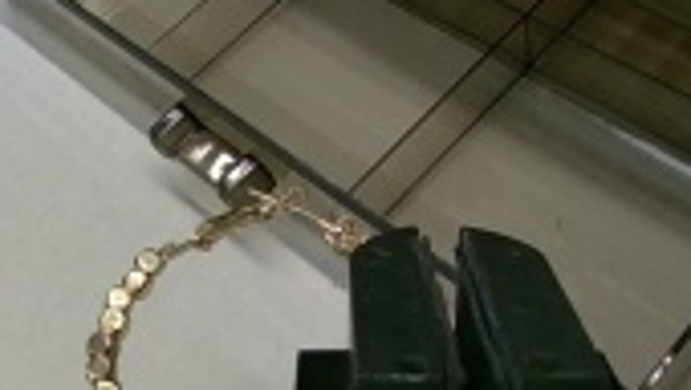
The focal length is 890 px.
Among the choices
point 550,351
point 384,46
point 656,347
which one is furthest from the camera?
point 384,46

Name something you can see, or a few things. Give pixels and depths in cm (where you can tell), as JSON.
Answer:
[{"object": "drawer", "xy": [315, 42], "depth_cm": 24.0}, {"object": "bracelet", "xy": [119, 367]}]

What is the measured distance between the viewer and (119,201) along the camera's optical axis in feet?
0.727

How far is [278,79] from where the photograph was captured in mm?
235

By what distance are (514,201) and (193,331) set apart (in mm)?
78

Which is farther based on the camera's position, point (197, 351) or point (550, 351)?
point (197, 351)

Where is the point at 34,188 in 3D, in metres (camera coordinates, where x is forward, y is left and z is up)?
(0.229, 0.080, 0.001)

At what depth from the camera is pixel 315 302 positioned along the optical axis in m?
0.195

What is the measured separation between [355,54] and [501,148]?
0.050 metres

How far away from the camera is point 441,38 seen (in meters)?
0.233

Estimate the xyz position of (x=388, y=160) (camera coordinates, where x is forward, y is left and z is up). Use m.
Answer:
(0.211, -0.010, 0.008)

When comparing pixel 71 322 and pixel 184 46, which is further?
pixel 184 46

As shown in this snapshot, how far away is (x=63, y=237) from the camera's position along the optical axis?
0.218 metres

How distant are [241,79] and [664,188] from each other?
111 mm

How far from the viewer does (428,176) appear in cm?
20.9

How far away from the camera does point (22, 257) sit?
0.217m

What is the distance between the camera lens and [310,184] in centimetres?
17.9

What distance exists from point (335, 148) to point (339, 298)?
0.042 m
